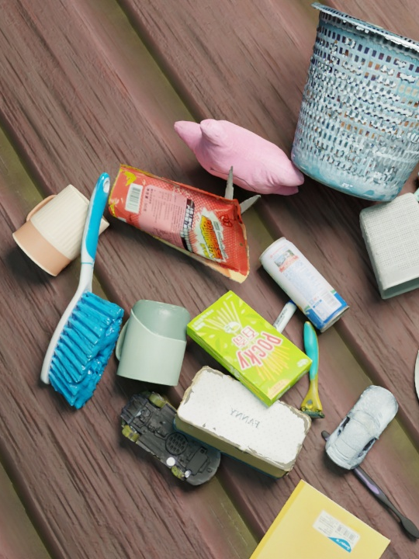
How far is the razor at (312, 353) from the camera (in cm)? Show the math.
Edges: (305, 321), (313, 418)
Physical size across the view: about 13.4 cm
Size in pixels = sqrt((313 - 305)^2 + (418 - 321)^2) = 97 px
Focal length: about 710 px
Distance from the camera = focal length * physical size / size in pixels = 710 * 13.4 / 97 = 98.1 cm
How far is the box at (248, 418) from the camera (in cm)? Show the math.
Edges: (184, 393), (300, 450)
Physical size across the view: about 17.1 cm
Size in pixels = sqrt((300 - 184)^2 + (450 - 393)^2) = 129 px
Distance from the camera = focal length * physical size / size in pixels = 710 * 17.1 / 129 = 94.1 cm
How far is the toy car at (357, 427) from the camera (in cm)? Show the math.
Edges: (388, 390), (334, 463)
Physical size across the view: about 12.2 cm
Size in pixels = sqrt((388 - 334)^2 + (463 - 390)^2) = 91 px
Distance from the camera = focal length * physical size / size in pixels = 710 * 12.2 / 91 = 95.2 cm
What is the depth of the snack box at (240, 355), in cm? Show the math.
Edges: (205, 309), (293, 385)
Physical size across the view: about 15.6 cm
Size in pixels = sqrt((293 - 205)^2 + (385 - 309)^2) = 116 px
Distance from the camera = focal length * physical size / size in pixels = 710 * 15.6 / 116 = 95.5 cm
